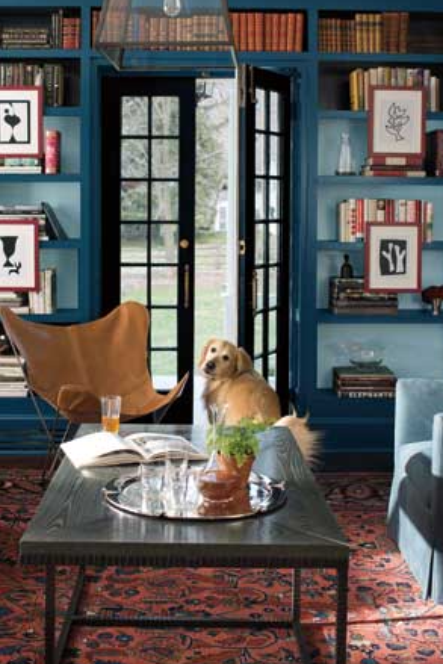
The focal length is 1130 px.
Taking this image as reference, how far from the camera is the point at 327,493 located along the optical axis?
18.5 ft

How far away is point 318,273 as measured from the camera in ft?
21.9

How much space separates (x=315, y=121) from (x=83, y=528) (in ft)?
12.8

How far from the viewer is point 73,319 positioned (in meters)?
6.38

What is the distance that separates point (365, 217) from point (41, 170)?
1846mm

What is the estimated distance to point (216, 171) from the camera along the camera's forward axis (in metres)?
12.0

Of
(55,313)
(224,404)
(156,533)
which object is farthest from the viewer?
(55,313)

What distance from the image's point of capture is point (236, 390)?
5430mm

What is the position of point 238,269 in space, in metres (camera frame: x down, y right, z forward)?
(-0.35, 0.09, 6.33)

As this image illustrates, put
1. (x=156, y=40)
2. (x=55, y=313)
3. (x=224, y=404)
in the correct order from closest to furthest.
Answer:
(x=156, y=40), (x=224, y=404), (x=55, y=313)

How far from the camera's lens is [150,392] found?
5.82 m

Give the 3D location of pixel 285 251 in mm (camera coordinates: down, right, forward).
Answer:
(-483, 383, 6851)

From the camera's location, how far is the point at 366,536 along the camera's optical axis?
4.83 meters

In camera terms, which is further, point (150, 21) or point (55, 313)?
point (55, 313)

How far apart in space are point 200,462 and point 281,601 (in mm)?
626

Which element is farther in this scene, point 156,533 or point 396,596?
point 396,596

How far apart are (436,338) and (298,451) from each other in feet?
10.0

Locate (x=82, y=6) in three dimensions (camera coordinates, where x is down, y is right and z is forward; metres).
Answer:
(-1.78, -0.76, 6.22)

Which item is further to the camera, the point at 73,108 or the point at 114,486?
the point at 73,108

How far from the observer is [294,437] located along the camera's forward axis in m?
4.21

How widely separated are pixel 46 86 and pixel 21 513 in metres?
2.55

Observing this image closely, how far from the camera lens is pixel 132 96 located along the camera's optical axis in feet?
22.3

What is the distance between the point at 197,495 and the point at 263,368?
11.3 feet
